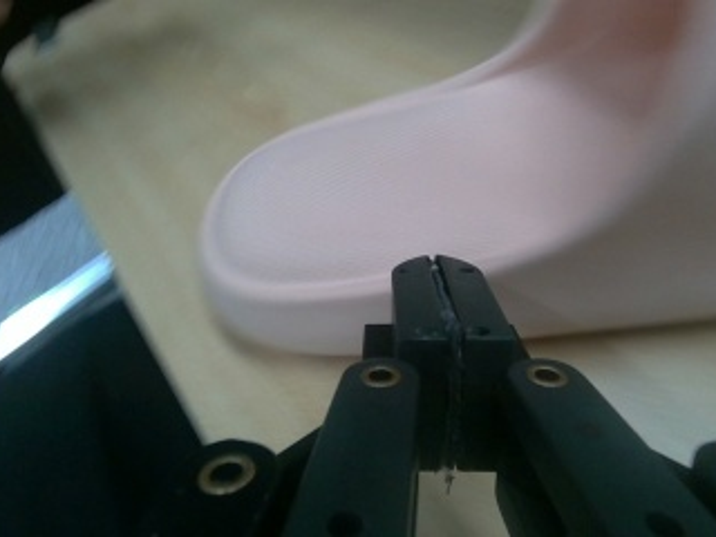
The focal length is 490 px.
Taking depth into account, what's the distance between point column 211, row 383 and point column 587, row 249?
Answer: Going straight from point column 211, row 383 to point column 587, row 249 covers 11.5 cm.
Taking depth into account, what's the distance between point column 553, row 296 and point column 535, row 193?
Answer: Going straight from point column 553, row 296 to point column 535, row 193 covers 3.2 cm.
Taking depth into account, what's the distance between point column 343, row 312 and point column 696, row 390?
Answer: Going straight from point column 343, row 312 to point column 696, row 390 covers 8.9 cm.
Give the depth of point column 245, row 32 relative to the camera.
Answer: The camera sees point column 245, row 32 at a depth of 29.9 cm.
